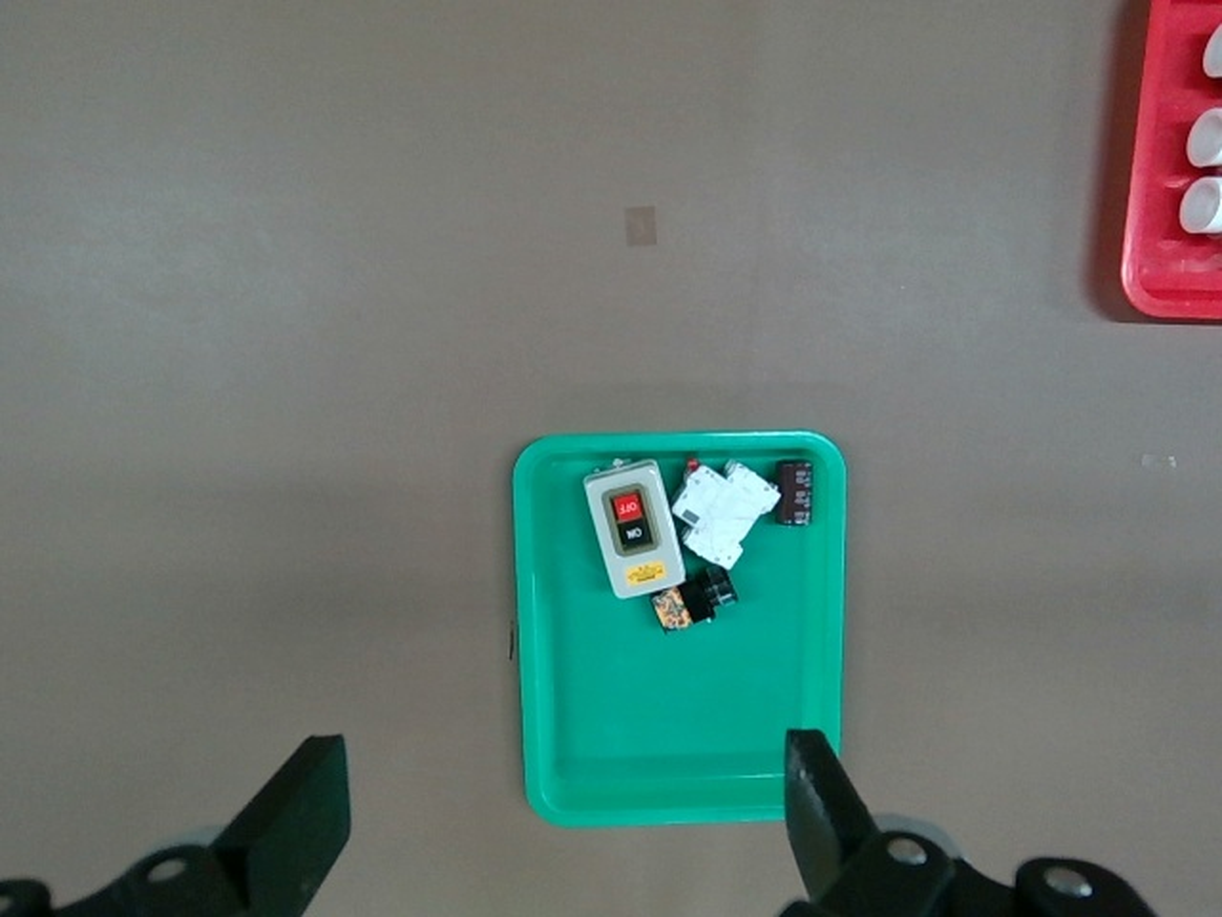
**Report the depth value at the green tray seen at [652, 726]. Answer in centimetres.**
about 63.7 centimetres

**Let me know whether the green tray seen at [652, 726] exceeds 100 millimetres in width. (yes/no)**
yes

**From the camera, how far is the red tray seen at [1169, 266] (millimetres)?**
about 594 millimetres

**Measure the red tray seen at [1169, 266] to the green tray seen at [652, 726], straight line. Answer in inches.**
about 22.5 inches

